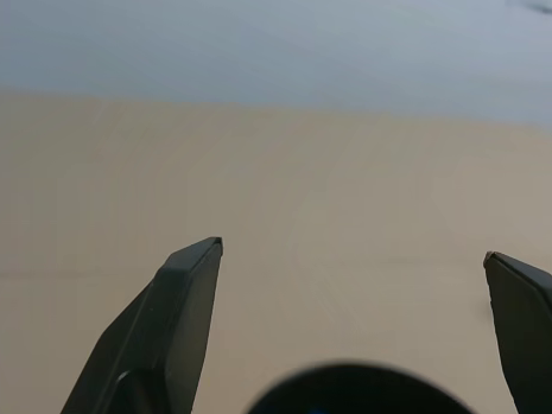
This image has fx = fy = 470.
Given 90 centimetres, is the spot at column 454, row 313 nearer the camera than that?
1. No
2. Yes
2.

So how far is the spot at column 454, row 5 from the spot at column 502, row 171?
1. 87.3 centimetres
2. 24.9 centimetres
3. 163.6 centimetres
4. 46.6 centimetres
4.

Is the spot at column 513, row 53 nearer than 40 centimetres to the camera or not?
1. No
2. Yes
1.

Can you measure the spot at column 329, row 103 to the spot at column 454, row 313?
1. 29.0 centimetres
2. 45.3 centimetres
3. 70.8 centimetres
3.

which is nearer, the spot at column 310, row 110 or the spot at column 502, row 171
1. the spot at column 310, row 110
2. the spot at column 502, row 171
2.

